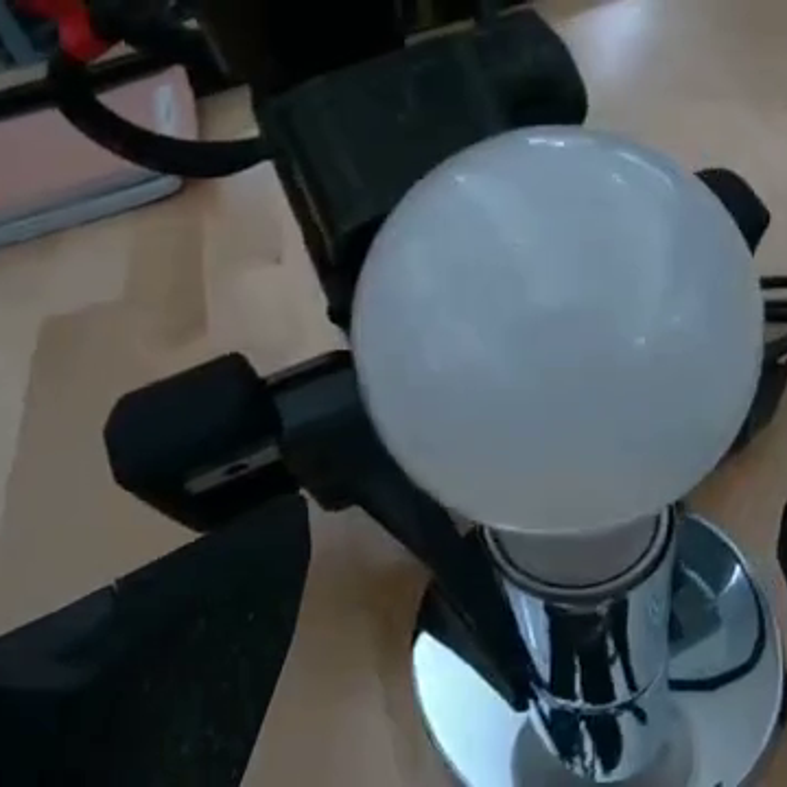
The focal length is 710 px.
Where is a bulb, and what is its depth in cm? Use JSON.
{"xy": [558, 298], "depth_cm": 9.0}
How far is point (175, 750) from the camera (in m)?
0.07
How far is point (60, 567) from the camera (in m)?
0.26
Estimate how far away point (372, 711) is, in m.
0.21
